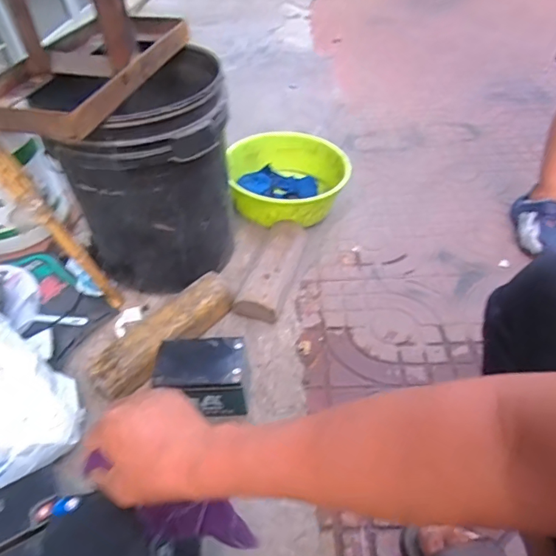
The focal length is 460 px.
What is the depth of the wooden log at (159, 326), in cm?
88.6
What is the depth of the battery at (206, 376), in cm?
80.3
